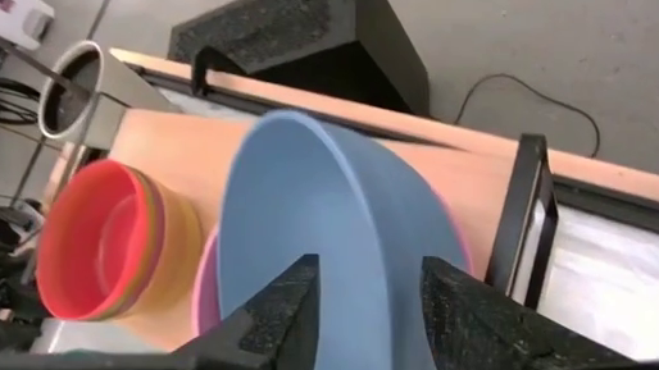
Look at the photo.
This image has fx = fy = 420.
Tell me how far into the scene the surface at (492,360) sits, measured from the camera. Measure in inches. 2.5 inches
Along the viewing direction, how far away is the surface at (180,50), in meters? 1.163 meters
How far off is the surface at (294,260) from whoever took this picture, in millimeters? 240 millimeters
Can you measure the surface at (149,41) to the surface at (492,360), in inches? 100.7 inches
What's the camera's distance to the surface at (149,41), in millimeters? 2273 millimeters
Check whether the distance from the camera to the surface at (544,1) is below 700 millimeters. nope
